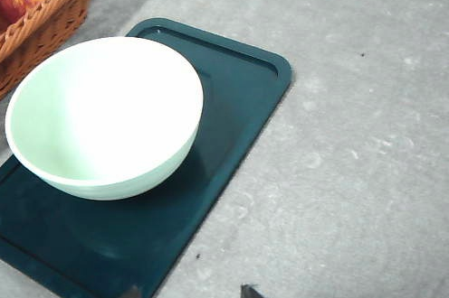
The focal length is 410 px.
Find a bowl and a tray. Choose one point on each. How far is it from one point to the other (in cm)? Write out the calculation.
Bowl: pixel (106, 116), depth: about 32.9 cm
Tray: pixel (235, 87), depth: about 35.5 cm
Offset in the image plane: about 11.1 cm
Depth offset = 35.5 - 32.9 = 2.6 cm
Distance = sqrt(offset in the image plane^2 + depth offset^2) = sqrt(11.1^2 + 2.6^2) = 11.4 cm
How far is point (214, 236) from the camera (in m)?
0.29
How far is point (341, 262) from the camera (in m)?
0.27
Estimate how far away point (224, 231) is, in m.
0.29
